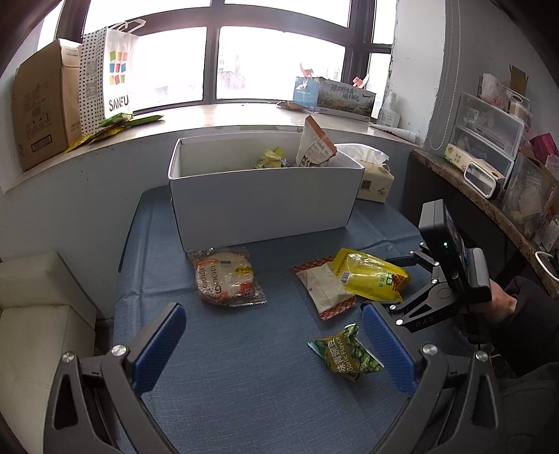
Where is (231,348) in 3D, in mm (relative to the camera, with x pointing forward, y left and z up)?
(209, 48, -114)

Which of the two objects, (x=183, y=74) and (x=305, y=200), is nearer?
(x=305, y=200)

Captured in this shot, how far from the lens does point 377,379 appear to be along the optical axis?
0.19 m

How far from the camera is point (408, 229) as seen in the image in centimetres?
41.1

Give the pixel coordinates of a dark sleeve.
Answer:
(535, 325)

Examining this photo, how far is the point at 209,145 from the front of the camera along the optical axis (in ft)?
1.29

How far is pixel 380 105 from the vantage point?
0.81 meters

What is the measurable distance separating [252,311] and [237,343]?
0.04 metres

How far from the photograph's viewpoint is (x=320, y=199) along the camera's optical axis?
1.064ft

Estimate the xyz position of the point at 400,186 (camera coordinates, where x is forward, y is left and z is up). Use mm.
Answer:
(732, -494, 220)

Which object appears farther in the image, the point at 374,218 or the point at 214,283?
the point at 374,218

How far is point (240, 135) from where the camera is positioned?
403 mm

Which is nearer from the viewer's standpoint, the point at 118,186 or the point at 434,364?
the point at 434,364

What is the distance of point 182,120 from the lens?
1.559ft

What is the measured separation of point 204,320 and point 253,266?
10.4 cm

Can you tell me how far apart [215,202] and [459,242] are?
296 millimetres

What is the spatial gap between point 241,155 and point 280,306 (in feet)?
1.08

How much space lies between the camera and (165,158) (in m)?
0.41
